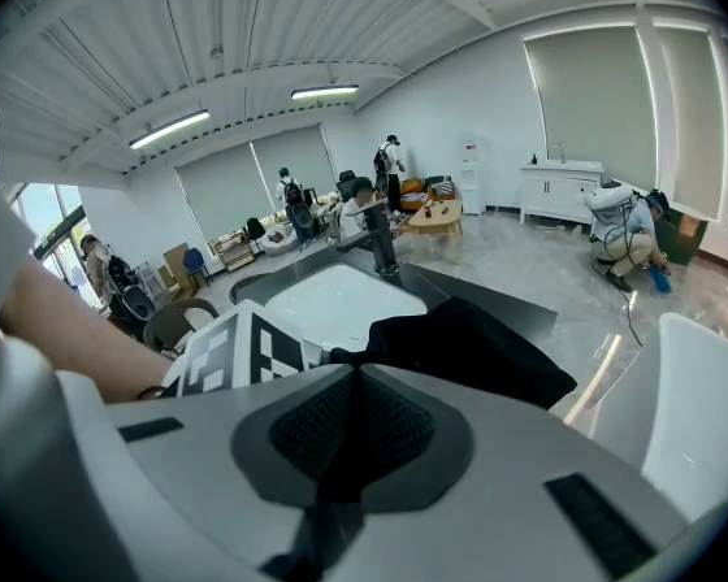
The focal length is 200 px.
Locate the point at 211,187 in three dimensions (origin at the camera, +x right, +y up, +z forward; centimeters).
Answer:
(-336.8, 219.7, 323.8)

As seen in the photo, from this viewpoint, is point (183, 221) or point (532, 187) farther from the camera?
point (183, 221)

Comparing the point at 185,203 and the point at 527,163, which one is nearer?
the point at 527,163

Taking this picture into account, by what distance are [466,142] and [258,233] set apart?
4.661 meters

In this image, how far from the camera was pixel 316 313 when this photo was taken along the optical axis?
49.0 cm

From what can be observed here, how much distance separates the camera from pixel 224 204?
3.540 metres

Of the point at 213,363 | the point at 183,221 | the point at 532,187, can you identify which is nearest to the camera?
the point at 213,363

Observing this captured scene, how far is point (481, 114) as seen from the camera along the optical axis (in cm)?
203.4

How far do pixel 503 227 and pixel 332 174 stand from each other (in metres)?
4.129

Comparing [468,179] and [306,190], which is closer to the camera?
[468,179]

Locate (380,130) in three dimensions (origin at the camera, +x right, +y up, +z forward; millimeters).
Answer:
(407, 3723, 3670)

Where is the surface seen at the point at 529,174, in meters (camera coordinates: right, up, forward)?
(2.136, 1.415, 1.788)

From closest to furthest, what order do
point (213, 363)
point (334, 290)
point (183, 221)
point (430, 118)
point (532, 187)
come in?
point (213, 363)
point (334, 290)
point (532, 187)
point (430, 118)
point (183, 221)

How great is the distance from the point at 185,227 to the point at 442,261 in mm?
5022

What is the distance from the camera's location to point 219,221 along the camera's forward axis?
11.845 feet

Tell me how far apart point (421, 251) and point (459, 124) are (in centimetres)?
242.6

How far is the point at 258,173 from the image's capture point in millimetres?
3652

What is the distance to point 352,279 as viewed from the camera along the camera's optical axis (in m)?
0.577

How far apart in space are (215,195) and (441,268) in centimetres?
471.4

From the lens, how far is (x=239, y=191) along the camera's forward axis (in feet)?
11.851

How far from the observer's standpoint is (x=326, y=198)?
4546mm

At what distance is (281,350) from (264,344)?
0.014 m

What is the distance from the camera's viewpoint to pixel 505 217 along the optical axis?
8.266ft
